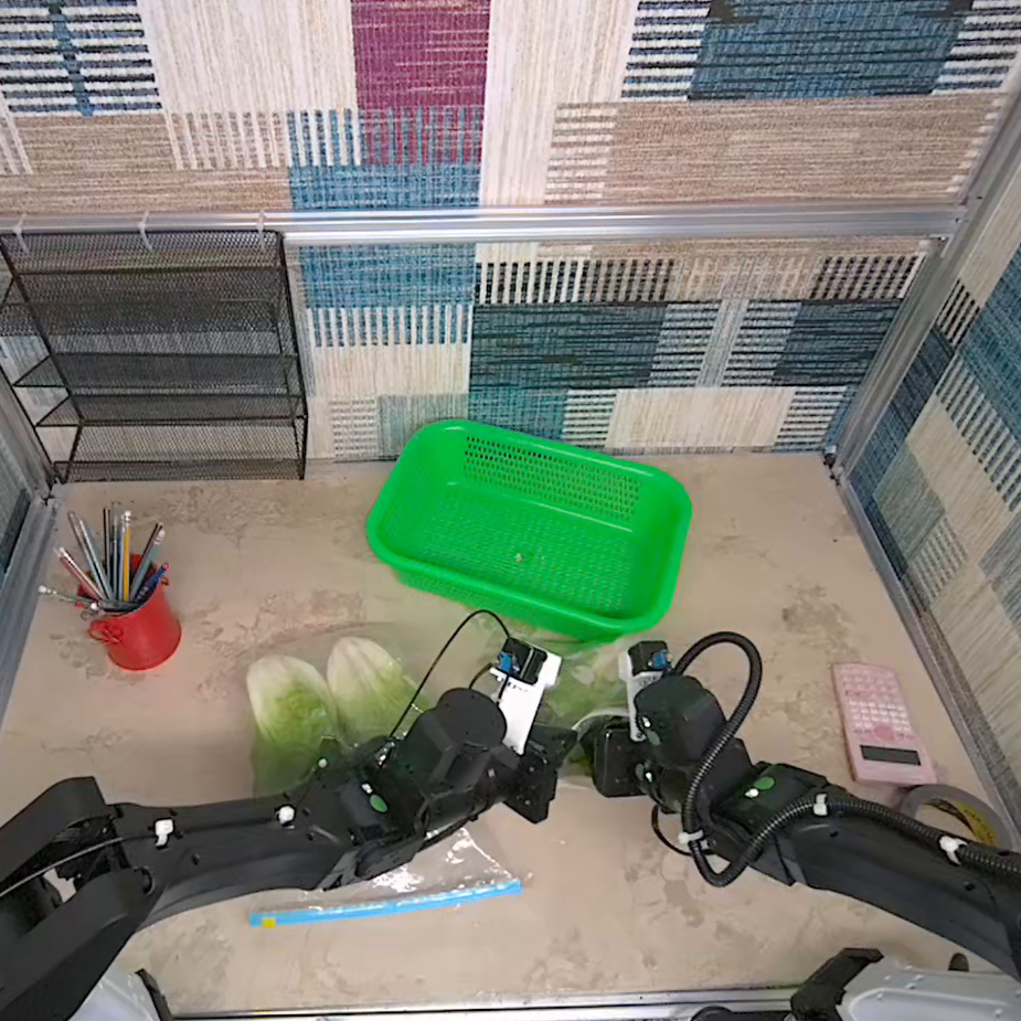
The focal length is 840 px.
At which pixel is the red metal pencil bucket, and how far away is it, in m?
(140, 639), 1.039 m
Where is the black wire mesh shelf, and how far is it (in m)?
(131, 355), 1.114 m
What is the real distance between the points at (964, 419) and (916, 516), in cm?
15.0
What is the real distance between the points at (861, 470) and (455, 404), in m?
0.607
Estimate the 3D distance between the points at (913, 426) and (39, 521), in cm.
121.8
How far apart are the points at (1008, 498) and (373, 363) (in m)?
0.767
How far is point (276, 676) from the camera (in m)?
0.920
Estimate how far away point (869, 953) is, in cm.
67.8
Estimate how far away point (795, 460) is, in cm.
124.7
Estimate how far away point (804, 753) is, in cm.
94.4
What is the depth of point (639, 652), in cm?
80.3
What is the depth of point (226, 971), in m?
0.806
